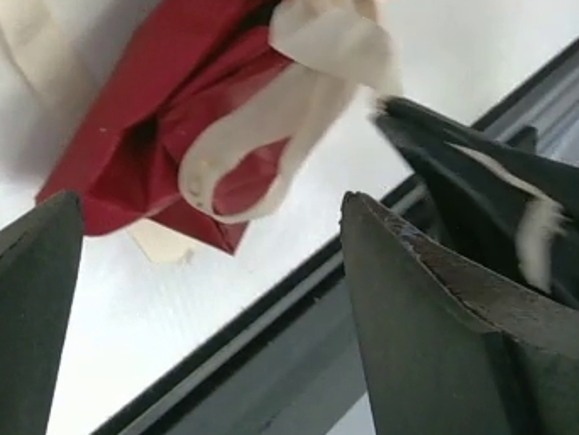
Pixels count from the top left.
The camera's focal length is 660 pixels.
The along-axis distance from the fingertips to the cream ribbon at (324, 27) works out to 0.110 m.
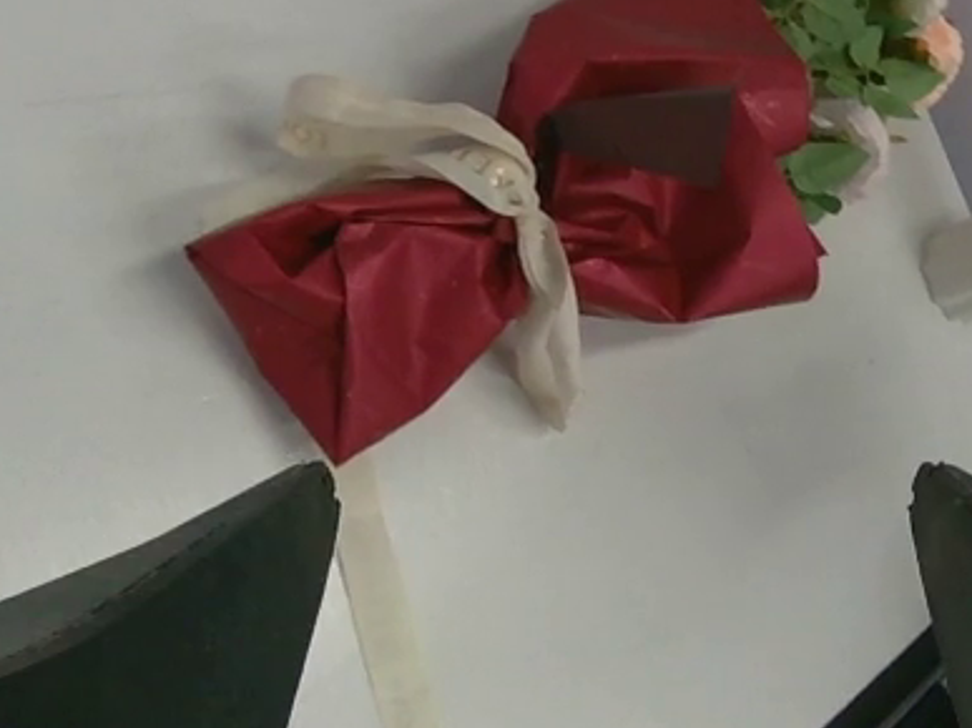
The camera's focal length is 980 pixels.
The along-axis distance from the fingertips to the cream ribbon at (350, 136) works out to 0.269 m.
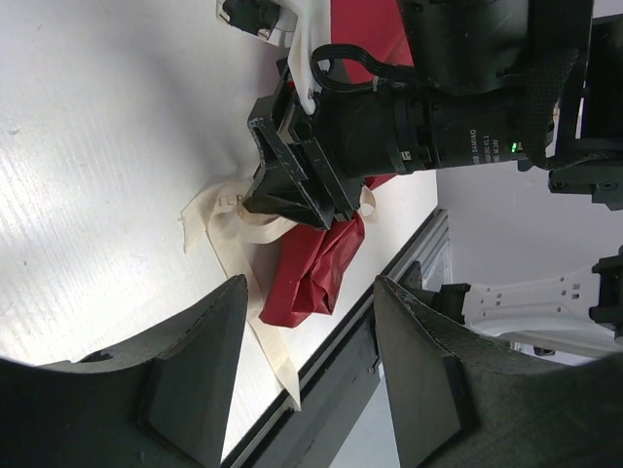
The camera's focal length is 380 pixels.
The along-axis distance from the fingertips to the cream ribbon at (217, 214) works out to 0.136 m.
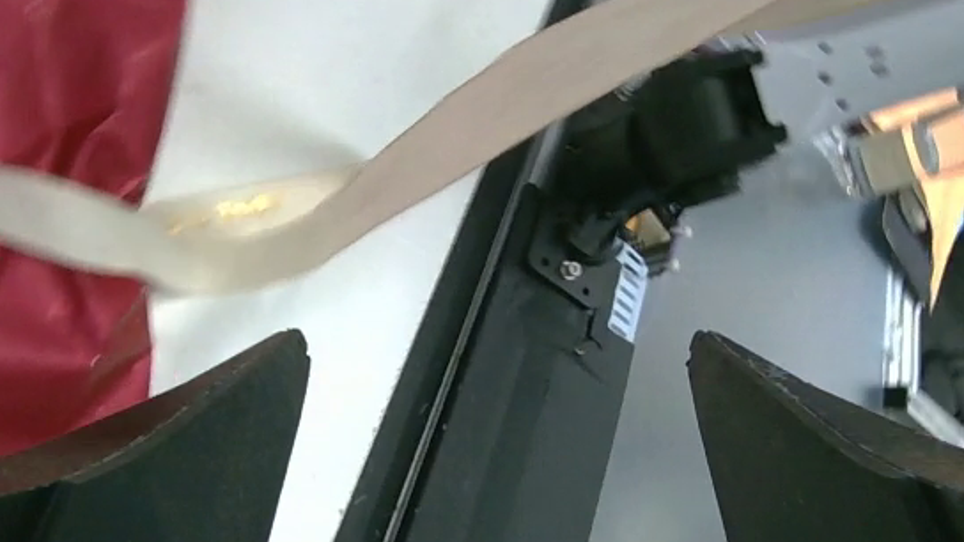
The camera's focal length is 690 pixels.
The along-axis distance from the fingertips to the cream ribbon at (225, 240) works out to 0.148 m.
